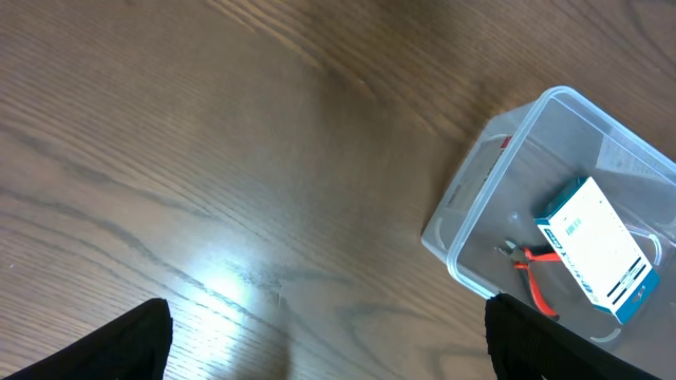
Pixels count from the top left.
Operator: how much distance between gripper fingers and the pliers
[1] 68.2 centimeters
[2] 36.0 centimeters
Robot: [2] 36.0 centimeters
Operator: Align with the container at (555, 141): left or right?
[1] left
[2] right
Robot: [2] right
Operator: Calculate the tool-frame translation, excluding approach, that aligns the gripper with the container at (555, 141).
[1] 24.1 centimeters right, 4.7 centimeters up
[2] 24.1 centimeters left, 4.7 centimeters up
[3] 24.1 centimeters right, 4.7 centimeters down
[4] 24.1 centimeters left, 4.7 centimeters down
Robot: [3] 24.1 centimeters right, 4.7 centimeters down
